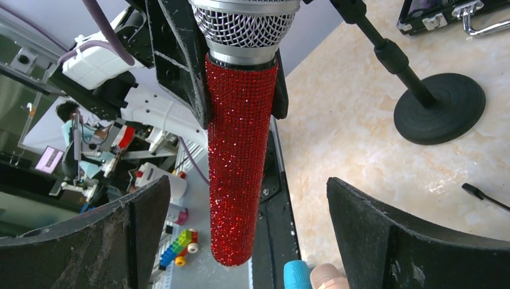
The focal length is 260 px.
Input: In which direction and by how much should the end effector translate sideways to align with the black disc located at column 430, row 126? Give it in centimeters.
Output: 24 cm right.
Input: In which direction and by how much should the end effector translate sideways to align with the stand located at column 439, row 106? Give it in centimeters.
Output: 25 cm right.
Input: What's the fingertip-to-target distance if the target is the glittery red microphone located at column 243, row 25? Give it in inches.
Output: 3 in.
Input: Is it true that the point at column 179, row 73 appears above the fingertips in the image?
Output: Yes.
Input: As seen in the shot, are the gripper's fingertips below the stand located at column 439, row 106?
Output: Yes.
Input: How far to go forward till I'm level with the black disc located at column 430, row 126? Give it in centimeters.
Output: 16 cm.
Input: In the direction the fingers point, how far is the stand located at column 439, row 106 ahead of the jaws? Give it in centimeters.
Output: 18 cm.
